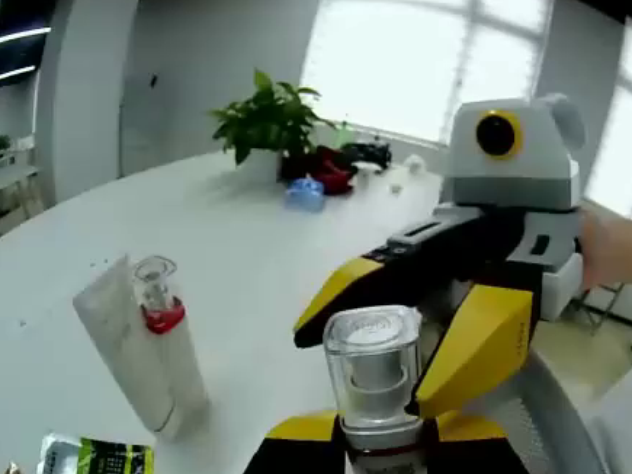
(1) Please report the distance between the lens and the spot at pixel (349, 188). Tell me briefly.
Solution: The depth is 41.1 in.
(2) Tell me if the white tube seen at (141, 349) is farther away than the white table seen at (259, 234).
Solution: No
(3) Tell me if the potted plant seen at (272, 119) is nearer to the camera than 30 in.
Solution: No
